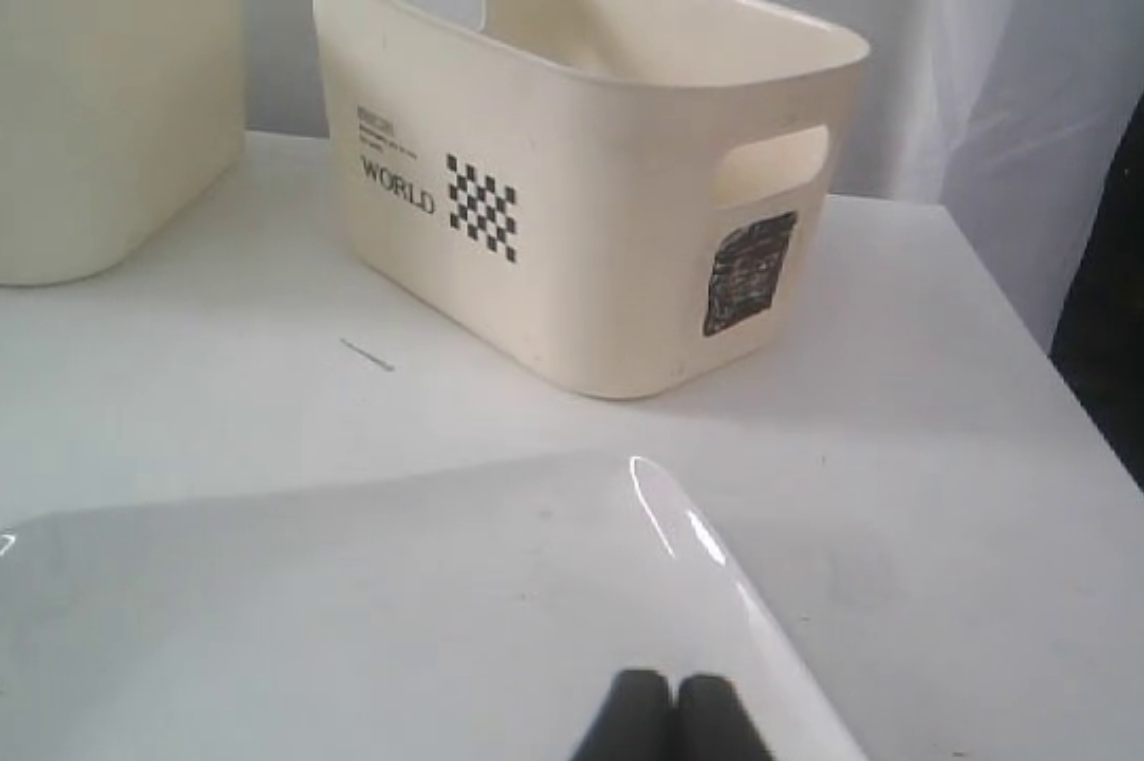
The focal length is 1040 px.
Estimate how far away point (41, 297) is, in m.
0.497
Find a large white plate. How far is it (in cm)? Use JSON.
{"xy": [316, 677], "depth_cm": 32.4}
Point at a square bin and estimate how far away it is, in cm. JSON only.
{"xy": [591, 180], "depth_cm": 39.3}
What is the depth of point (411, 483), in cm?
40.2
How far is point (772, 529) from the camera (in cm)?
41.5
